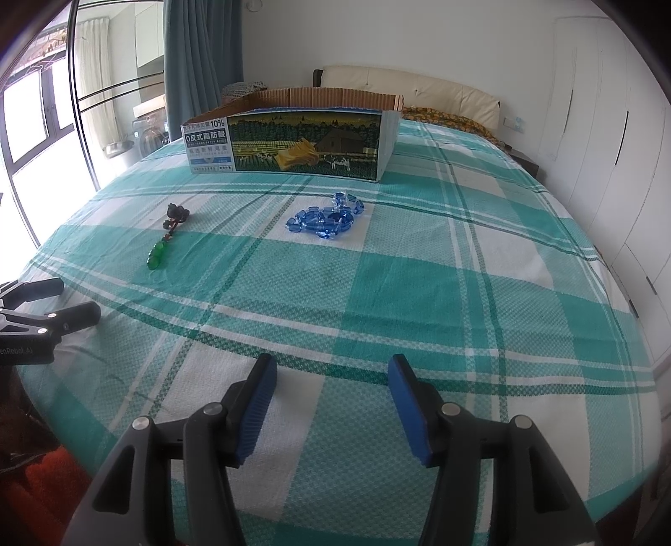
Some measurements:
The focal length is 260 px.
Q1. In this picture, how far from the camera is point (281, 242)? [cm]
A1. Maybe 19.4 centimetres.

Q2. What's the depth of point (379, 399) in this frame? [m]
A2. Point (379, 399) sits about 0.113 metres away.

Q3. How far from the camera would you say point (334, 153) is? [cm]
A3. Depth: 25.8 centimetres.

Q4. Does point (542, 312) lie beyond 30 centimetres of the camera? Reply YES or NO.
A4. NO

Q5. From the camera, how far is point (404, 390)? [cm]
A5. 9.0 centimetres, roughly.

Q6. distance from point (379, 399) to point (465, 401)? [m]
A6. Best guess: 0.045 metres.

